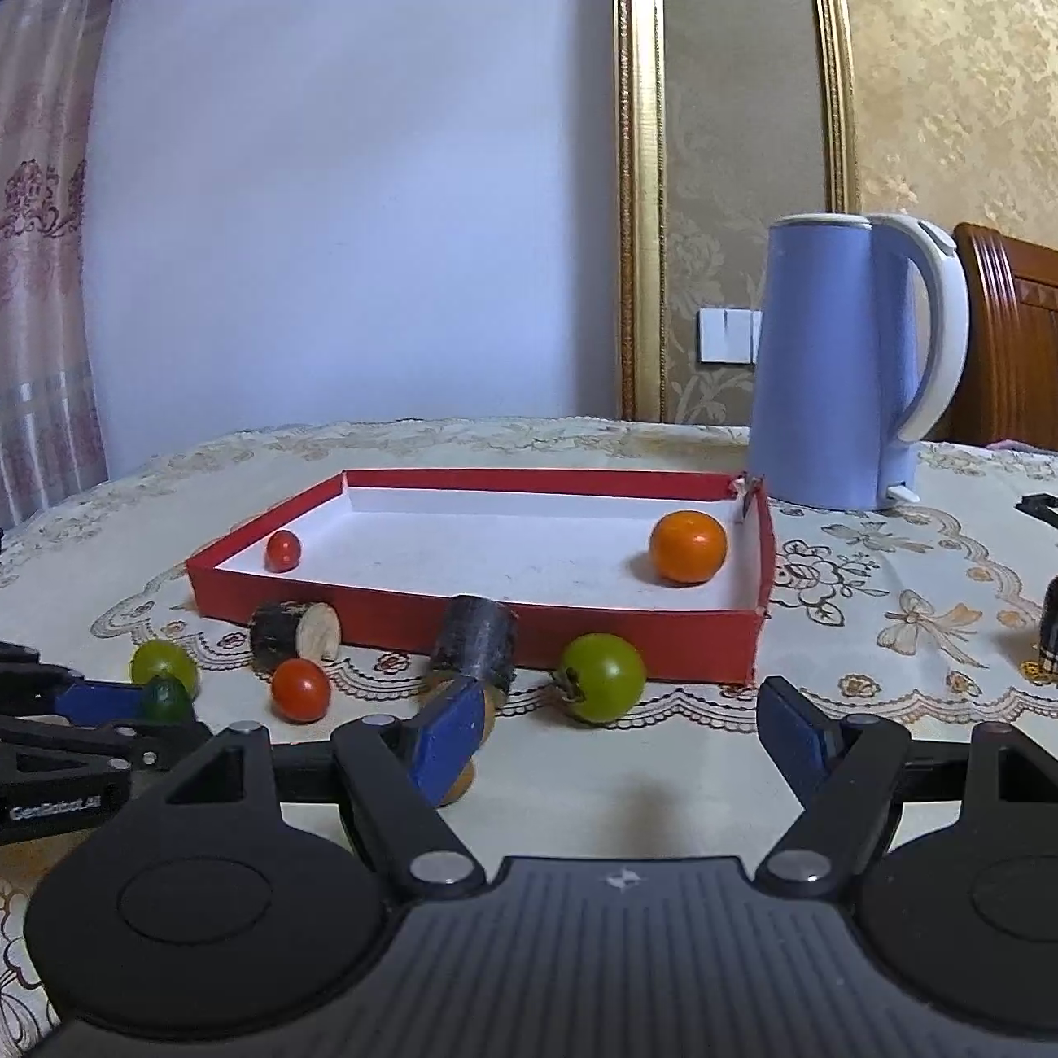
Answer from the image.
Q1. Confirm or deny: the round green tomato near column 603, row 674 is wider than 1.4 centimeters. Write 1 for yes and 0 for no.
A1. 1

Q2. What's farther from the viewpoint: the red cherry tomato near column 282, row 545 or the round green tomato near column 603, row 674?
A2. I think the red cherry tomato.

